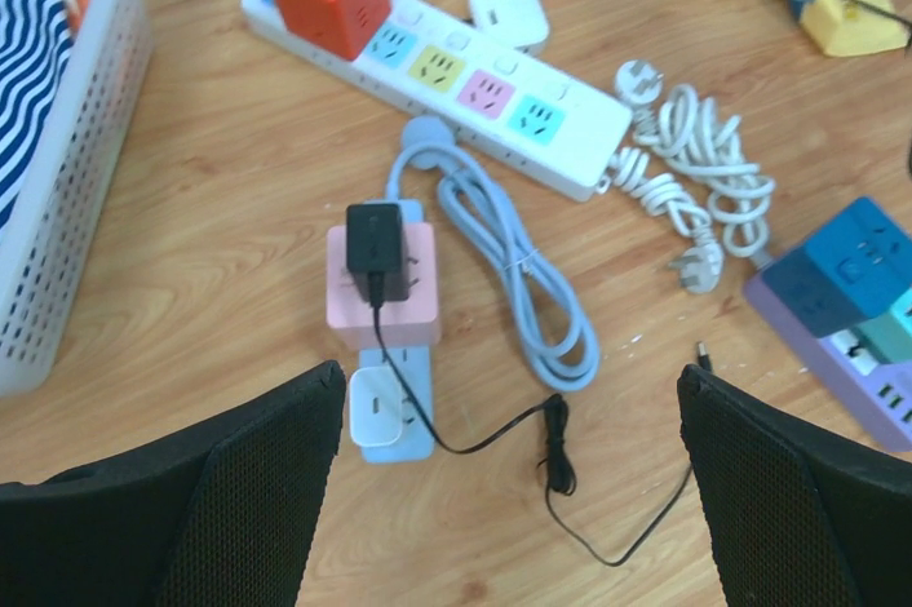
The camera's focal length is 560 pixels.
**Question:** For the purple strip located at [858, 367] to switch to the other side of the gripper, must it move right or left in the camera's view?
**Answer:** Left

**Question:** To widen the gap between the purple strip located at [858, 367] and the white power strip located at [470, 96], which way in the picture should the purple strip located at [858, 367] be slid, right or left?
**Answer:** Right

**Question:** A person stands in front of the camera, facing it. Which of their hands, right or left, is nearer to the dark blue cube located at [849, 264]?
**Answer:** Left

**Question:** For a person facing the camera, which one is on their left, the red cube located at [331, 13] or the loose black lead?
**Answer:** The loose black lead

**Question:** Once the picture is given a quarter turn to the right, is the pink socket cube located at [408, 324] positioned lower or higher than the dark blue cube located at [849, 264]?
**Answer:** Higher

**Question:** Seen from the reverse side of a transparent slide of this photo, which side of the red cube located at [331, 13] is the loose black lead on: left or right?
**Answer:** Left

